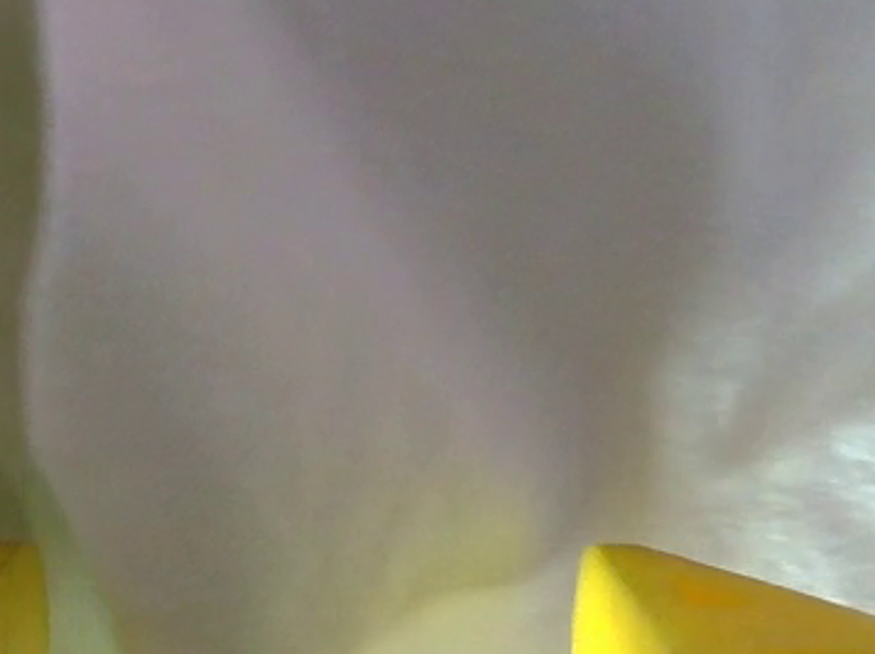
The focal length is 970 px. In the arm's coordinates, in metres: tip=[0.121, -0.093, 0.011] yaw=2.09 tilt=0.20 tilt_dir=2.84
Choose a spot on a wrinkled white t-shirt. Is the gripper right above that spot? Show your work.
Wrinkled white t-shirt: pixel (560, 50)
Spot straight below the gripper: (307, 532)
Offset right in the image ≈ 0.019 m
Offset up in the image ≈ 0.048 m
Image right, in the arm's axes = (cos(yaw), sin(yaw)) = (cos(2.09), sin(2.09)) = (-0.496, 0.868)
Image up, in the arm's axes = (-sin(yaw), cos(yaw)) = (-0.868, -0.496)
Move = offset right × image right + offset up × image up = 0.019 × (-0.496, 0.868) + 0.048 × (-0.868, -0.496) = (-0.051, -0.007) m
New position = tip + move = (0.121, -0.093) + (-0.051, -0.007) = (0.070, -0.100) m
Distance to move = √((-0.051)² + (-0.007)²) = 0.051 m
Lined up (within 0.02 m)? 0.051 ≥ 0.02, so no
